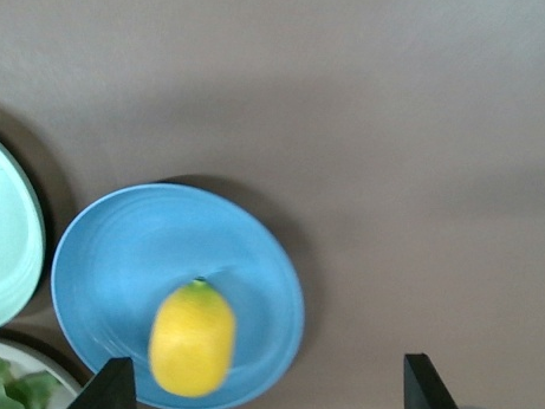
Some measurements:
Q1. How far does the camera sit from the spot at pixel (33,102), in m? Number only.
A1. 0.360

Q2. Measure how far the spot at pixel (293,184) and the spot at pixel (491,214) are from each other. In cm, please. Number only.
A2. 14.7

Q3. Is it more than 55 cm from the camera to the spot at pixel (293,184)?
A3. No

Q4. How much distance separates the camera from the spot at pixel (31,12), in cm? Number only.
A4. 33.9

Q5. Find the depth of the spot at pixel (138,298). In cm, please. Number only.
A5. 38.7

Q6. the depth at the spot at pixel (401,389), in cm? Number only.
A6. 38.5

